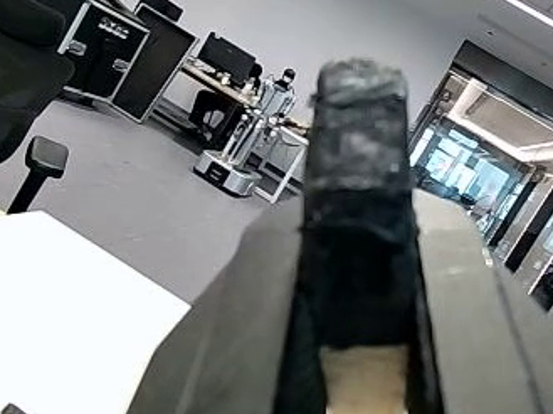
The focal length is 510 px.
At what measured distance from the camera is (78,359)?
22.45 inches

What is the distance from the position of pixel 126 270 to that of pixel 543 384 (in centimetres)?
76.0

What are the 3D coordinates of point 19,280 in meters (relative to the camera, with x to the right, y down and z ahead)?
(-0.285, 0.080, 0.640)

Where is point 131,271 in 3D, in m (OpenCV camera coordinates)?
(-0.201, 0.090, 0.777)

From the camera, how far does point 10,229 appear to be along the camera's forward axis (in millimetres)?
728

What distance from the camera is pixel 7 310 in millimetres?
586

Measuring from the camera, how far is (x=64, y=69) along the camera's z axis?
1.711 m

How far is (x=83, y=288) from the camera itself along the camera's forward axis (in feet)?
2.250

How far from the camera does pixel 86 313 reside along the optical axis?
644mm

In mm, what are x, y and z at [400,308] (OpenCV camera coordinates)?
(17, 14, 69)

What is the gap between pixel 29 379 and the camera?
51.7 cm

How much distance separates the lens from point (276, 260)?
0.073 m

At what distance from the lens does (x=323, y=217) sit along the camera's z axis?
64 millimetres

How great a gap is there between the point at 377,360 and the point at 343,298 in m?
0.013
